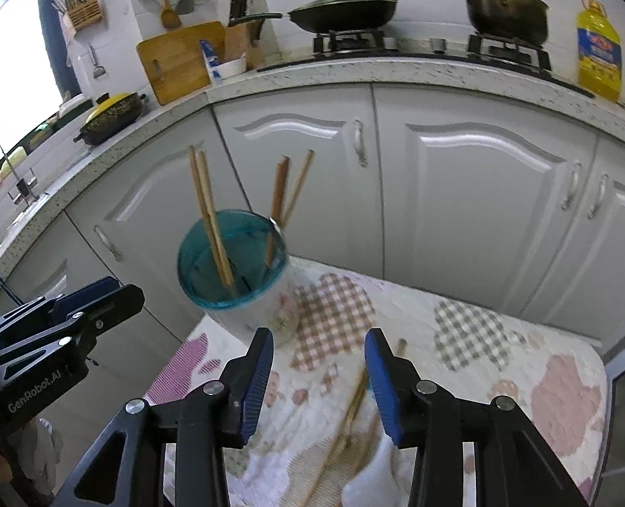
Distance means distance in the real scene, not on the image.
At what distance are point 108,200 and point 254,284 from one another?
44.4 centimetres

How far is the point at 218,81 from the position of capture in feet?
2.63

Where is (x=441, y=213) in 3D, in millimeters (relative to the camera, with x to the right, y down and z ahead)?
(285, -92, 549)

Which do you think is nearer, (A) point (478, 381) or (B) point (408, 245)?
(A) point (478, 381)

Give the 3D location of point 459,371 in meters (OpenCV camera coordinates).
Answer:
(0.166, 0.130, 0.250)

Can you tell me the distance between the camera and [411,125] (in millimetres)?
449

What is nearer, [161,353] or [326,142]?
[326,142]

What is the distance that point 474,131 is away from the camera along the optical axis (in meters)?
0.39

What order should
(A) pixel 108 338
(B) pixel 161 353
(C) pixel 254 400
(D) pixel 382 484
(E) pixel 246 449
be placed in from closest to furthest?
(C) pixel 254 400, (D) pixel 382 484, (E) pixel 246 449, (A) pixel 108 338, (B) pixel 161 353

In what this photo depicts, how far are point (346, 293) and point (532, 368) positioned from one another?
26.9cm

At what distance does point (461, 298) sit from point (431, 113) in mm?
524

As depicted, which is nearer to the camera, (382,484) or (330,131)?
(382,484)

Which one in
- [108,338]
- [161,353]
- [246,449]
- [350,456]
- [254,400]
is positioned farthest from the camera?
[161,353]

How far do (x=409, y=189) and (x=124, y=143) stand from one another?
2.074ft

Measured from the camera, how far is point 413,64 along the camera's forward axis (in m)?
0.34

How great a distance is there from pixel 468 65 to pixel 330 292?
422 mm

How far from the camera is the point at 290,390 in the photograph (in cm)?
28.0

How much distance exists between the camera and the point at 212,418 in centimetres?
6.2

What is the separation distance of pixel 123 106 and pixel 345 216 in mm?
811

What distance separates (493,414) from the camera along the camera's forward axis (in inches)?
2.25

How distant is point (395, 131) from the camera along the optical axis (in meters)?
0.48

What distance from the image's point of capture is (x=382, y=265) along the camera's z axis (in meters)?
0.78

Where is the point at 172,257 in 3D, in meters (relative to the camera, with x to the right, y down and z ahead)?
(-0.381, 0.007, 0.669)
